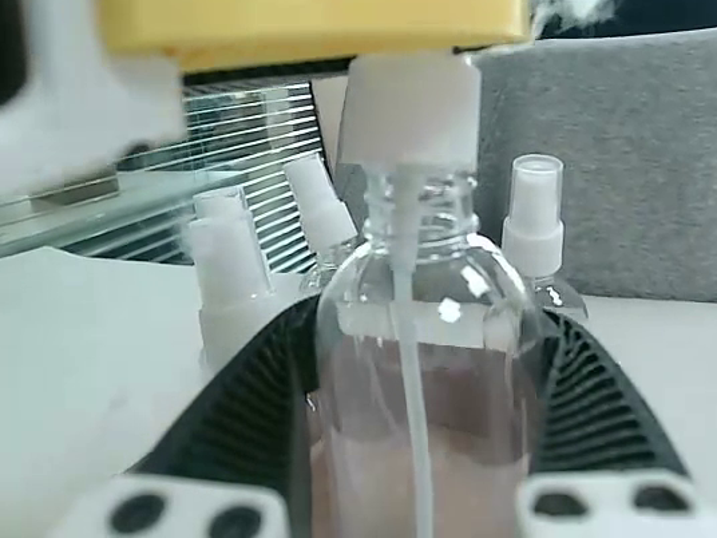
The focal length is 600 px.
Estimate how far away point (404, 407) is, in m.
0.11
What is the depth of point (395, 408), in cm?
11.4
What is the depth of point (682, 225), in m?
0.50
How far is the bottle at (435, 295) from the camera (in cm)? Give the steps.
True size ≈ 4.1 cm
Opposite edges: (323, 295), (527, 295)
Size in the image = 527 − 323 = 204 px
Depth = focal length × true size / size in the image = 600 × 4.1 / 204 = 12.1 cm
